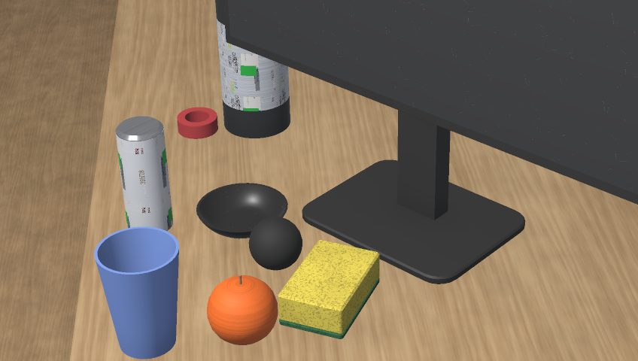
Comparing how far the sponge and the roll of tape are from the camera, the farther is the roll of tape.
